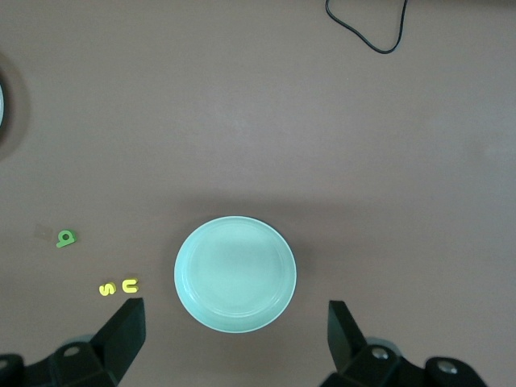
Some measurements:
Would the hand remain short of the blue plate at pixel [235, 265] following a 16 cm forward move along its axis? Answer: yes
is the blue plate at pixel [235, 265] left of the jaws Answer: yes
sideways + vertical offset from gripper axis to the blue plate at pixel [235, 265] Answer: 2.7 cm to the left, then 10.2 cm down
